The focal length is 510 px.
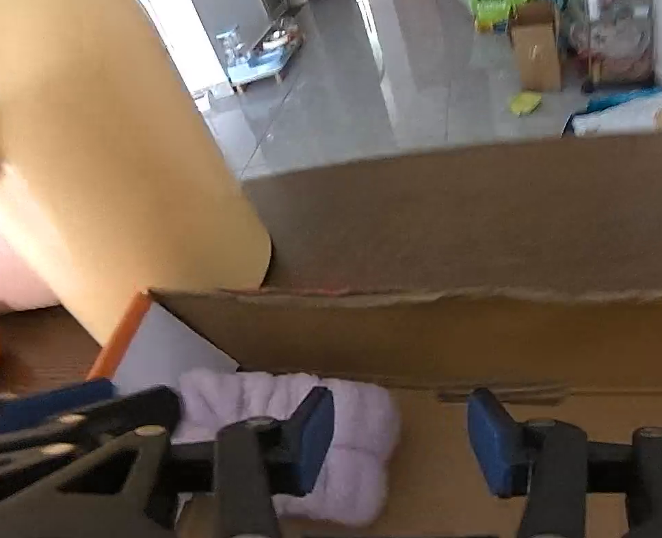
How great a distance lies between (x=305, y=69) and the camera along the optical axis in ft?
8.680

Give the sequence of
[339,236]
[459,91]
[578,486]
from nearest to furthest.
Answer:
[578,486] < [339,236] < [459,91]

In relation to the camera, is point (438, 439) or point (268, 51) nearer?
point (438, 439)

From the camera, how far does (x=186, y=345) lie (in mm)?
247

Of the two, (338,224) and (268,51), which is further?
(268,51)

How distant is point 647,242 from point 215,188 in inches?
9.45

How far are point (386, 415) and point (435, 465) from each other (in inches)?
1.48

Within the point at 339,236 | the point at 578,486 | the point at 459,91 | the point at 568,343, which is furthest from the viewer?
the point at 459,91

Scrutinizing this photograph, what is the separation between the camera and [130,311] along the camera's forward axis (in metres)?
0.232

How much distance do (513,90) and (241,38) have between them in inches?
66.38

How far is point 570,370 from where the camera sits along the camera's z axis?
191 mm

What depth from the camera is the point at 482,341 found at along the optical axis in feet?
0.644

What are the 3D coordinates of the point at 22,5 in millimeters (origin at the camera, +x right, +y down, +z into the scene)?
(-137, -111, 168)

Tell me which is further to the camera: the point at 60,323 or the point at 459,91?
the point at 459,91

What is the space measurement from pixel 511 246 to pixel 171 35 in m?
2.641

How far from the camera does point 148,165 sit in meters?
0.229

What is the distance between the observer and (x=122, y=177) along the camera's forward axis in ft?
0.724

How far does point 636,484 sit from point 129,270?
0.234m

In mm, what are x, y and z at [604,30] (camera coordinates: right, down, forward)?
(936, -856, 1459)

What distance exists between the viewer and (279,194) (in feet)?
1.268

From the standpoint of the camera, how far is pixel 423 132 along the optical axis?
1846 millimetres

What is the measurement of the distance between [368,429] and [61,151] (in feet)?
0.579

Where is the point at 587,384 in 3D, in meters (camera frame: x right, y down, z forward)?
(0.109, 0.050, 0.194)
